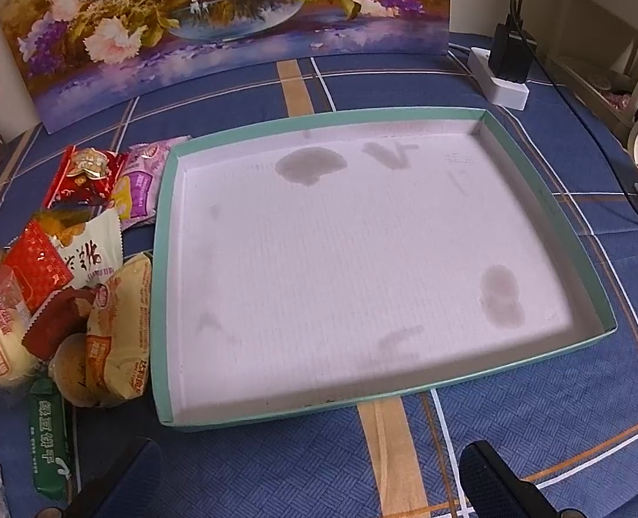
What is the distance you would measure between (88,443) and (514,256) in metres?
0.370

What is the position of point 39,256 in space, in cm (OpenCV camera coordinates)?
(-21.2, -1.5, 21.5)

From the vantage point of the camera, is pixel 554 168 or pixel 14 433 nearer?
pixel 14 433

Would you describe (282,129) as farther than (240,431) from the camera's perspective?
Yes

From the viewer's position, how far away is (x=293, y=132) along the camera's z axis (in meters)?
0.336

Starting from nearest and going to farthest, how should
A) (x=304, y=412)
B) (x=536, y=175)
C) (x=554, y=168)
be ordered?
(x=304, y=412), (x=536, y=175), (x=554, y=168)

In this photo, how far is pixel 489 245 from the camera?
27.4 centimetres

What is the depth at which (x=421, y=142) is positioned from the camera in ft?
1.131

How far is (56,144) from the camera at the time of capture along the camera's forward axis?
426 millimetres

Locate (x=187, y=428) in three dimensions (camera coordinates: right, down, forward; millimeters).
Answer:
(-83, 102, 193)

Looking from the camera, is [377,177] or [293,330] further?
[377,177]

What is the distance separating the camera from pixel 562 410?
20.3 centimetres

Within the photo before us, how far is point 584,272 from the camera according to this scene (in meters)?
0.244

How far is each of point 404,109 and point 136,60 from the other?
14.49 inches

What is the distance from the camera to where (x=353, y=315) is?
0.247 m

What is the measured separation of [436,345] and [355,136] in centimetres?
21.8

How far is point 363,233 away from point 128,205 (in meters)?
0.206

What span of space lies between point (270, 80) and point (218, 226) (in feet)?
0.842

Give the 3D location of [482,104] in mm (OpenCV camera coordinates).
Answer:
(207, -210, 402)

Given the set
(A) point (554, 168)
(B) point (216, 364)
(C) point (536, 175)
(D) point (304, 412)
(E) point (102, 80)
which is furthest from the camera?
(E) point (102, 80)

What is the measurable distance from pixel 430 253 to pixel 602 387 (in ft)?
0.600

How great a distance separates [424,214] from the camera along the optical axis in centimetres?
29.3

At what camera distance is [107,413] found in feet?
0.706
